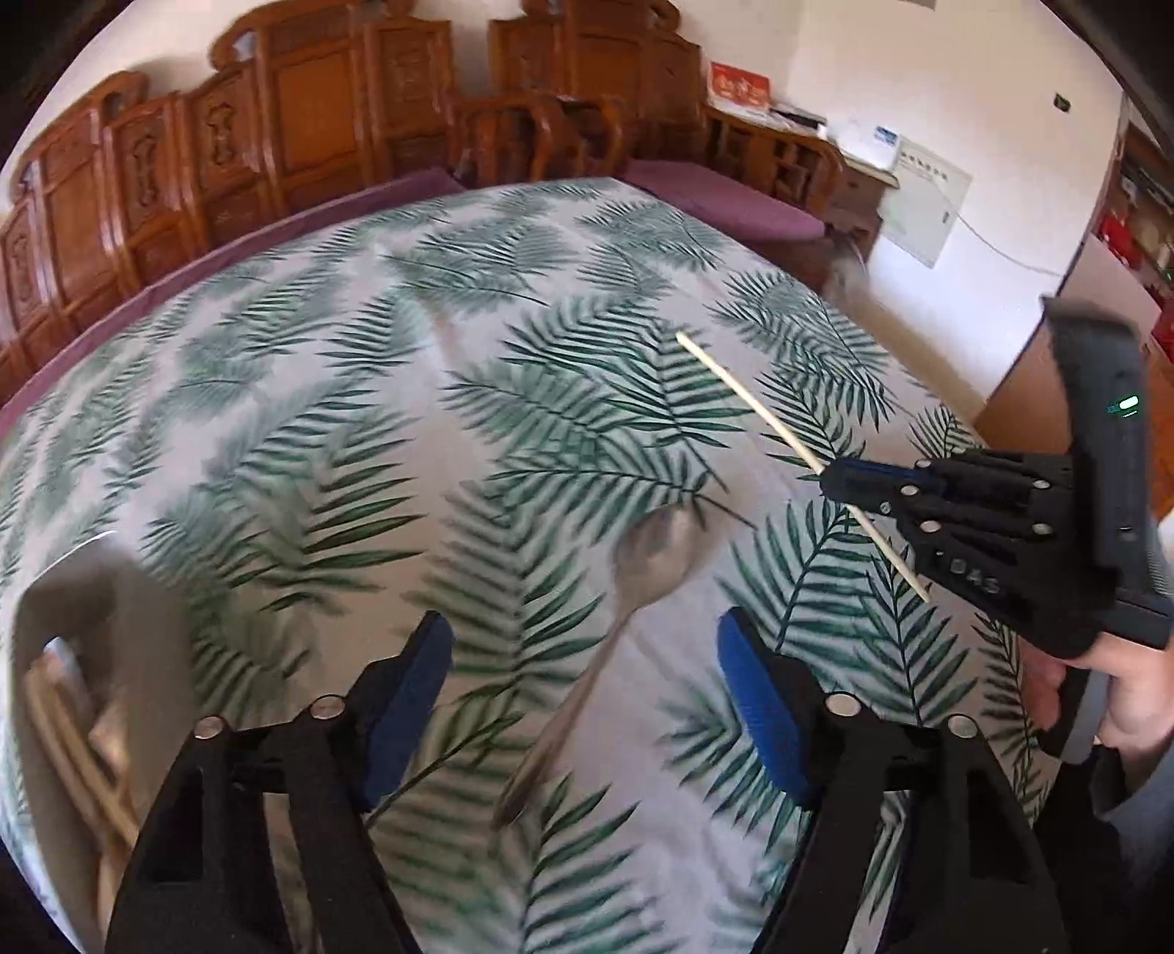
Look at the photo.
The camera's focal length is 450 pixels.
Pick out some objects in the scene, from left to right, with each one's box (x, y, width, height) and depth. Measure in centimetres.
1. metal spoon: [492, 503, 211, 325]; 19.3 cm
2. purple seat cushion: [621, 160, 204, 81]; 77.8 cm
3. wooden side table: [823, 156, 77, 105]; 107.8 cm

